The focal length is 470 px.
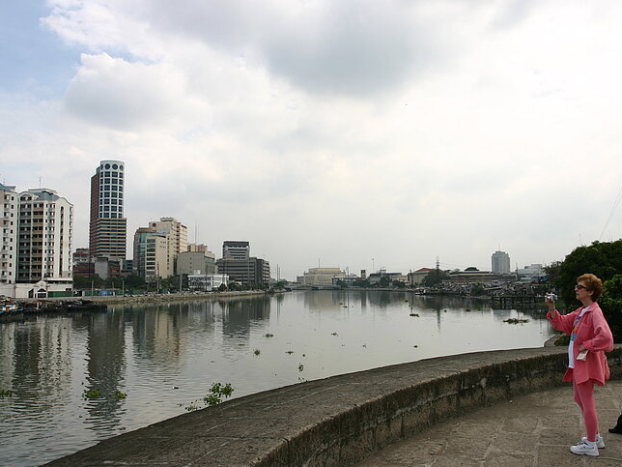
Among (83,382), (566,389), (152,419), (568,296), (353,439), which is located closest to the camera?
(353,439)

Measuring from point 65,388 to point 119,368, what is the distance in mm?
4487

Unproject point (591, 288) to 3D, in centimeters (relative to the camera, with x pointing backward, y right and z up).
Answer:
(-405, 246, -48)

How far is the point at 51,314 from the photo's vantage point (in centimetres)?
6346

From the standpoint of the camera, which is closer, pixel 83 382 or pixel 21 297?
pixel 83 382

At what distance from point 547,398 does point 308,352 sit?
82.9ft

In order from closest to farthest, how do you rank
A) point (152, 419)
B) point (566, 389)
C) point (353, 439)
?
point (353, 439), point (566, 389), point (152, 419)

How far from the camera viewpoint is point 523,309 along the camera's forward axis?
75.9 metres

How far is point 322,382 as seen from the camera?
560cm

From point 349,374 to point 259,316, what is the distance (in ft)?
187

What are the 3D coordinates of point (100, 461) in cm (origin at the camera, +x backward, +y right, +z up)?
(-305, -135, -147)

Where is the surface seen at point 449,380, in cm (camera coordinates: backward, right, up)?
(-494, 147, -156)

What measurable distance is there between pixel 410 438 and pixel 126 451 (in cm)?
249

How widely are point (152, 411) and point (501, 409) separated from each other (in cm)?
1432

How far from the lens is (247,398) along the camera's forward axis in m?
5.15

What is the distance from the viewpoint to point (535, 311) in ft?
233

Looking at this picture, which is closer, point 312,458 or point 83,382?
point 312,458

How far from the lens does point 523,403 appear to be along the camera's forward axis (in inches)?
216

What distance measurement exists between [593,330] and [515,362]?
7.04 feet

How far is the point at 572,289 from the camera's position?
37.1 metres

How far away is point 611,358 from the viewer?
262 inches

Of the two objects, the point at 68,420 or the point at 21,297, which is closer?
the point at 68,420

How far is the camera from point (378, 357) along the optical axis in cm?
2835
